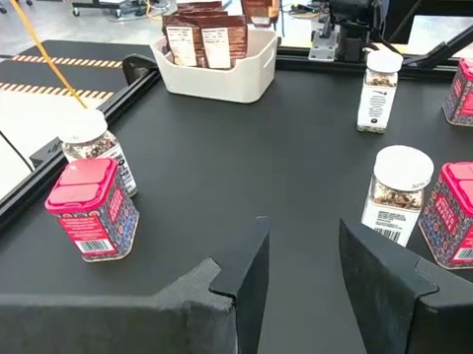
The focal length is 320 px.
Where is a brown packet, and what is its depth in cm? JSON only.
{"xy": [224, 29], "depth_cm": 48.7}
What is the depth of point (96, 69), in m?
2.740
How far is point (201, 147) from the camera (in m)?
0.456
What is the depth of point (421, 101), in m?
0.543
